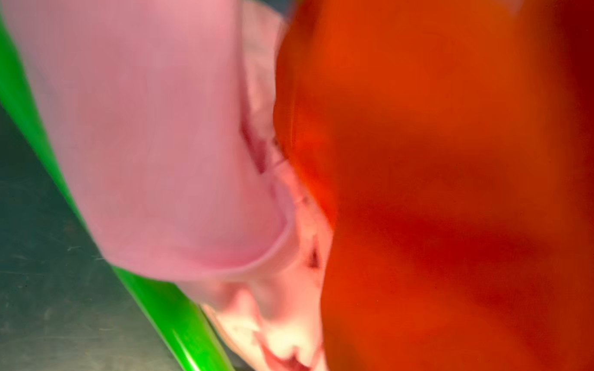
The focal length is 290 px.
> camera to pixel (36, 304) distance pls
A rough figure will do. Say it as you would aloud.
Fourteen centimetres.
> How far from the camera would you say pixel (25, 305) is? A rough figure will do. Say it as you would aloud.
Fourteen centimetres.
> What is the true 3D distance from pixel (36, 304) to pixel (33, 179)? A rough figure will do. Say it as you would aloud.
Six centimetres.
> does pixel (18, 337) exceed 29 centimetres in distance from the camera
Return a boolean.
False
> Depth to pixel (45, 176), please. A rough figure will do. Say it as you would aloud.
Fourteen centimetres.
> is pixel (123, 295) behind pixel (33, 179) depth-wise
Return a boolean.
True
